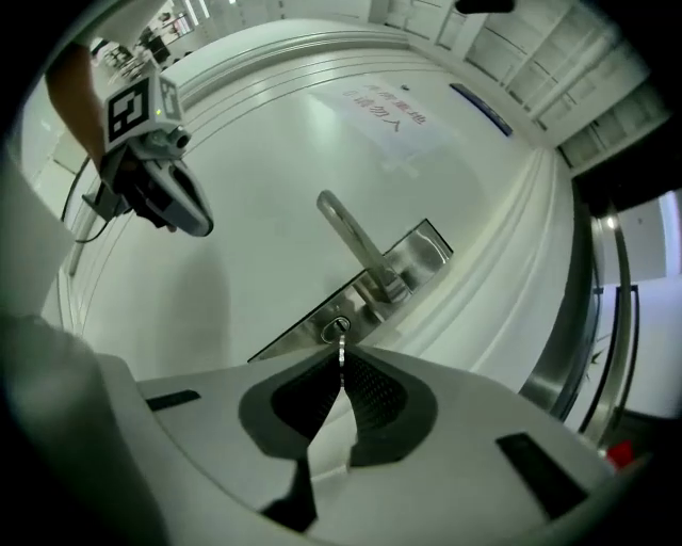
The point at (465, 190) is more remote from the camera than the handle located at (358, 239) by 98 mm.
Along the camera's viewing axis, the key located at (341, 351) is 99 mm out.
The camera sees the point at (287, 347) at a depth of 187 mm.
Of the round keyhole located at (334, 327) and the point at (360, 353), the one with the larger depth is the round keyhole located at (334, 327).
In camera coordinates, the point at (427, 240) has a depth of 222 mm.
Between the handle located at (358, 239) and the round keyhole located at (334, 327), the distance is 112 mm.
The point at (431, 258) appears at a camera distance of 217 mm.
